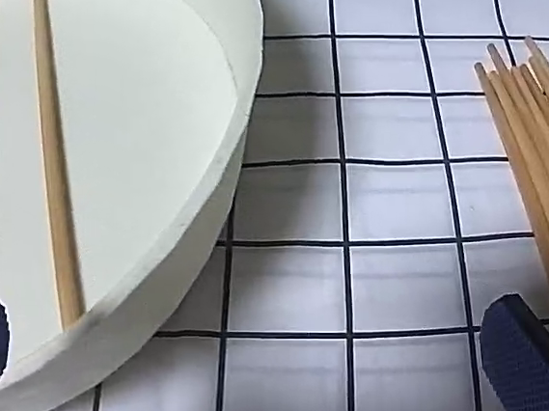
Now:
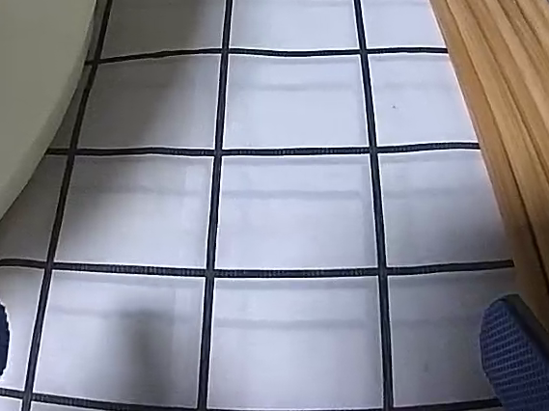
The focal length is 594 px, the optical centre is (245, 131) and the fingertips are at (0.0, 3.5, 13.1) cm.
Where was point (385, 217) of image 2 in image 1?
[470, 290]
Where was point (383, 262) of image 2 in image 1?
[470, 323]
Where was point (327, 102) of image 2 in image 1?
[421, 203]
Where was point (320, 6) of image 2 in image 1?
[409, 121]
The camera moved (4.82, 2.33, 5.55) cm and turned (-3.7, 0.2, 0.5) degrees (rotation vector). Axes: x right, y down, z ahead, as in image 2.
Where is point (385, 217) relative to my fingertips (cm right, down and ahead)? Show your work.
In image 1: (470, 290)
Lens distortion: too large to triangulate
Depth: about 16.5 cm
Right of the camera = (x - centre x) * depth / focal length = (385 - 245) * 16.5 / 594 = 3.9 cm
Down from the camera = (y - centre y) * depth / focal length = (217 - 131) * 16.5 / 594 = 2.4 cm
Offset = (right, down, depth) - fingertips = (3.9, 2.4, 16.5) - (0.0, 3.5, 13.1) = (3.9, -1.1, 3.4) cm
Would the fingertips close on that exact spot? no
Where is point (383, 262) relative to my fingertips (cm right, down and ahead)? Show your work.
In image 1: (470, 323)
Lens distortion: too large to triangulate
Depth: about 15.8 cm
Right of the camera: about 3.8 cm
Down from the camera: about 3.6 cm
Offset = (right, down, depth) - fingertips = (3.8, 3.6, 15.8) - (0.0, 3.5, 13.1) = (3.8, 0.1, 2.7) cm
Would the fingertips close on that exact spot? no
